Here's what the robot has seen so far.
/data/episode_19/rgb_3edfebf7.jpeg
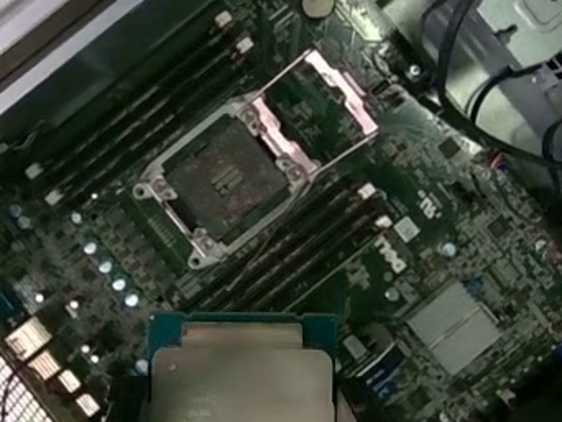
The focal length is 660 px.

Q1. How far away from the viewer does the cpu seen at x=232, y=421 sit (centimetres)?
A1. about 15.5 cm

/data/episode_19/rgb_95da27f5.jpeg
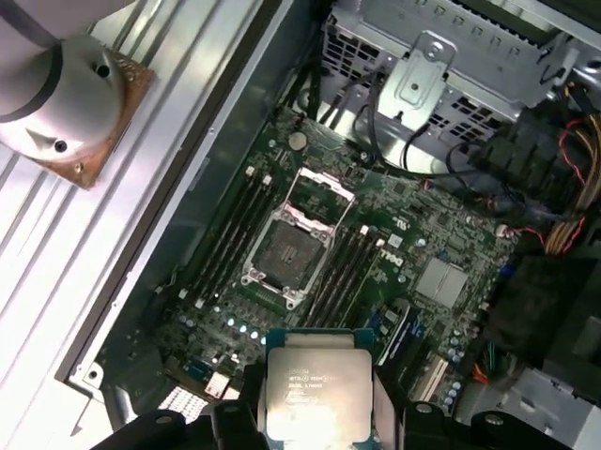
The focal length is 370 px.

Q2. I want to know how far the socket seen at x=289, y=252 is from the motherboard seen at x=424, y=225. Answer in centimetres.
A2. about 14.9 cm

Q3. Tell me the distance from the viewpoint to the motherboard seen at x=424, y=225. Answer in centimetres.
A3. about 40.6 cm

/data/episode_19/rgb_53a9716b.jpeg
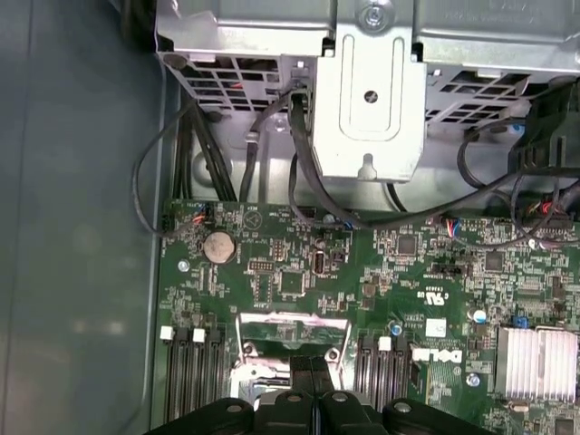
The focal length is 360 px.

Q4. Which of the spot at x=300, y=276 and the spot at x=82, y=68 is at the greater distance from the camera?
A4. the spot at x=300, y=276

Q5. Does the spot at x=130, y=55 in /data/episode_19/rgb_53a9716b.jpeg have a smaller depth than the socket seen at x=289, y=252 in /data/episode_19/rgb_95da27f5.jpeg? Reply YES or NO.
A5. YES

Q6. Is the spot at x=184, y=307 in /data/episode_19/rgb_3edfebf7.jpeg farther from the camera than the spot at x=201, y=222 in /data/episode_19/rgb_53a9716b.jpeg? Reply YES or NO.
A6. YES

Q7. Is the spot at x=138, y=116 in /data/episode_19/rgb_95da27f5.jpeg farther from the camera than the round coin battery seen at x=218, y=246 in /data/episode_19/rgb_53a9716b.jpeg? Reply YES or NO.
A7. YES

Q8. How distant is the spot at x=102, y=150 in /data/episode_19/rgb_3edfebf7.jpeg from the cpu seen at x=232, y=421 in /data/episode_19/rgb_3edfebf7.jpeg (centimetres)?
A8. about 27.3 cm

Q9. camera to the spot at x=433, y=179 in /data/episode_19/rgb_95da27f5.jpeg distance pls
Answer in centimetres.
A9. about 41.9 cm

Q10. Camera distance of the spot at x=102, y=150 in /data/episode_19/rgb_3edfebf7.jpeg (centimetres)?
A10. about 39.4 cm

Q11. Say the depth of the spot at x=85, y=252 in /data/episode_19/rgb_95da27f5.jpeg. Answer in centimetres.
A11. about 42.7 cm

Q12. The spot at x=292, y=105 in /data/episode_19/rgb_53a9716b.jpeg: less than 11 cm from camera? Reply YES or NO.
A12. NO

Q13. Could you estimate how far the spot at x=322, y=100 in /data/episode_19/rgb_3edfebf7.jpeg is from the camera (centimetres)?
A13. about 41.0 cm

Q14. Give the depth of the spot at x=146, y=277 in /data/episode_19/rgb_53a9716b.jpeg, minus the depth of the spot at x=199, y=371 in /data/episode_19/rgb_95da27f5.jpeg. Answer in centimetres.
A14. -16.6 cm

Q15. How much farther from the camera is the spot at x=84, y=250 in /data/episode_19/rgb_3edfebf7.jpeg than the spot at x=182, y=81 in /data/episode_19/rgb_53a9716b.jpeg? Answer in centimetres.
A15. 19.9 cm

